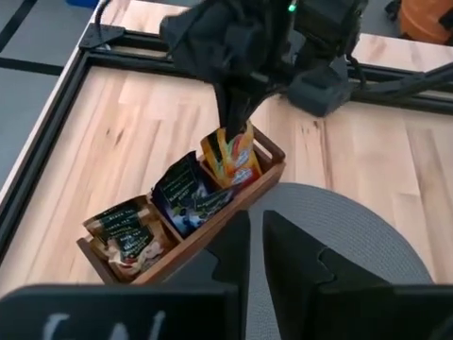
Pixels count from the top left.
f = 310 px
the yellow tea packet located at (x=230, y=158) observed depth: 35.7 centimetres
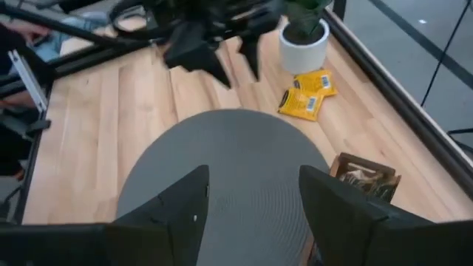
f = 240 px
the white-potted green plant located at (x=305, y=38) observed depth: 45.7 centimetres
